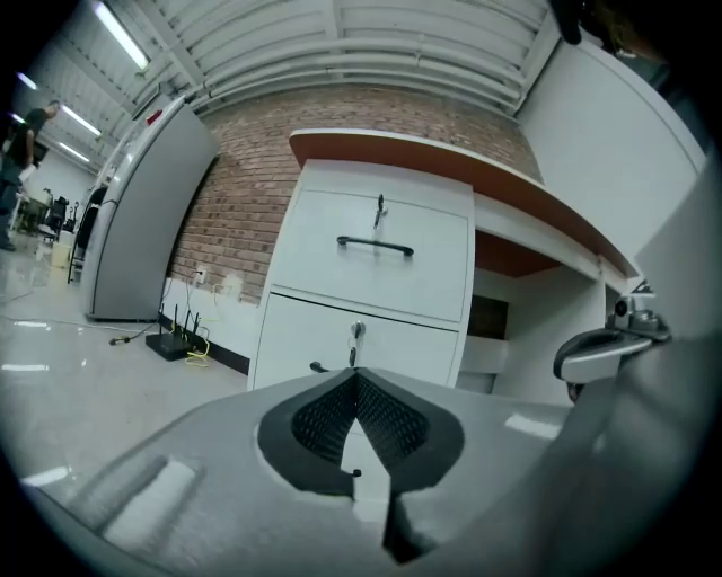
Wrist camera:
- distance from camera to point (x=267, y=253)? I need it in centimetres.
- roughly 86.3 centimetres
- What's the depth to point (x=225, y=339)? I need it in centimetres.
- roughly 76.0 centimetres
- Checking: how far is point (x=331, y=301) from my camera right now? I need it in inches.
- roughly 9.9 inches
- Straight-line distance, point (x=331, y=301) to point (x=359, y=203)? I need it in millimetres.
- roughly 167 millimetres
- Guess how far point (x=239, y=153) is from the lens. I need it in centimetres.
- roughly 101.6 centimetres
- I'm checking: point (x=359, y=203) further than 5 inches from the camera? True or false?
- true
